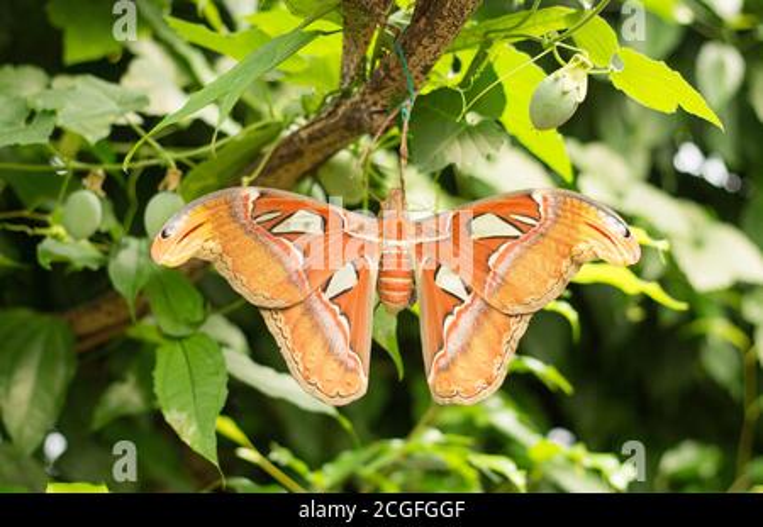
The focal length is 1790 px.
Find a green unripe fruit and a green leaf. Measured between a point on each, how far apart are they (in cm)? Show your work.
Green unripe fruit: at (560, 95), depth ≈ 80.0 cm
Green leaf: at (236, 80), depth ≈ 77.8 cm
Difference in the image plane ≈ 14.3 cm
Depth difference = 80.0 - 77.8 = 2.2 cm
Total distance = √(difference in the image plane² + depth difference²) = √(14.3² + 2.2²) = 14.5 cm
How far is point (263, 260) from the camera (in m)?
0.760
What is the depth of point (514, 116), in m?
0.922
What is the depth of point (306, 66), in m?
0.953
